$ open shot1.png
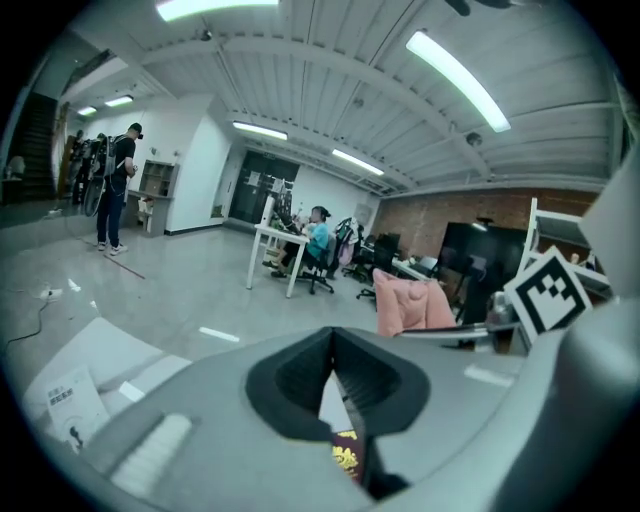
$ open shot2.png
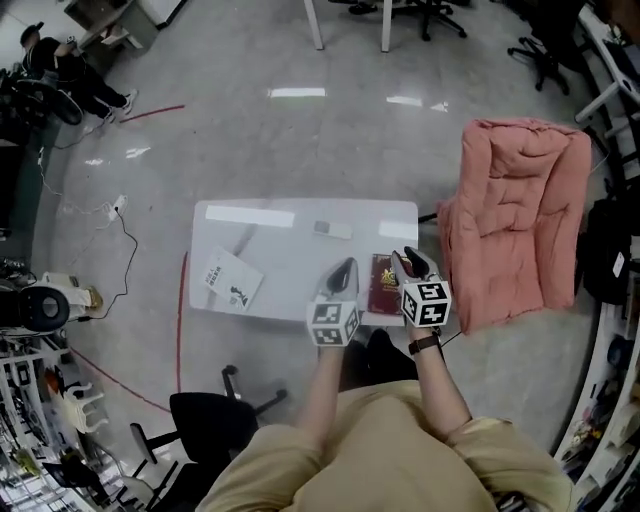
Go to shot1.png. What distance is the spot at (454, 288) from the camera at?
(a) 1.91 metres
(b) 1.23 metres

(a)

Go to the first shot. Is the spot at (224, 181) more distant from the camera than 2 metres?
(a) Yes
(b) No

(a)

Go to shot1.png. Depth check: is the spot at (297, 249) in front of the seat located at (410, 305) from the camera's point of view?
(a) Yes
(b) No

(b)

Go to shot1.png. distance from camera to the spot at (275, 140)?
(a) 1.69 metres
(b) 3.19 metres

(b)

